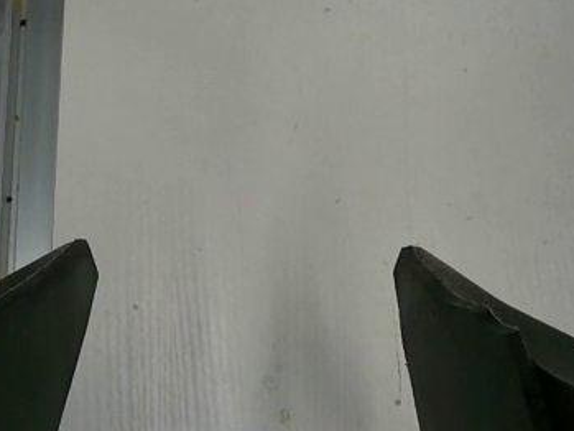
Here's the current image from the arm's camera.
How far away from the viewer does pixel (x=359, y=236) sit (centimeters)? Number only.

28.9

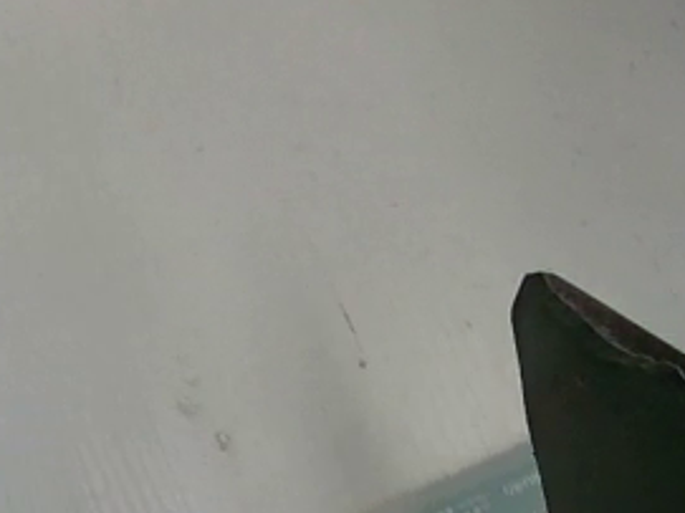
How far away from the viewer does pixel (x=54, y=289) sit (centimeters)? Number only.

31.9

